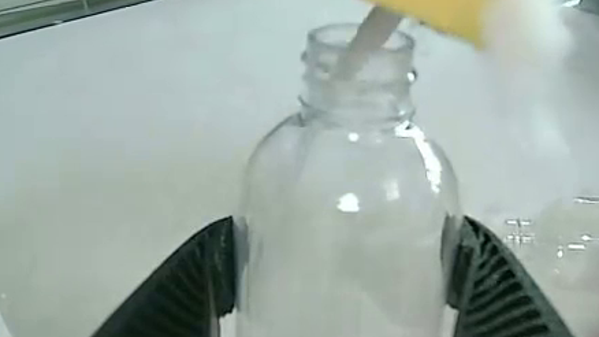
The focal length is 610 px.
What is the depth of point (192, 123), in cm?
43.6
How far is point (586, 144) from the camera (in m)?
0.391
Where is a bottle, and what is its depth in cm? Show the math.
Location: (348, 221)
Edge pixels: (237, 245), (450, 245)
Span in pixels = 450 - 237 = 213 px
Actual span ~ 4.2 cm
Distance from the camera = focal length * actual span / span in pixels = 610 * 4.2 / 213 = 12.0 cm
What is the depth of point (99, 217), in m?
0.351
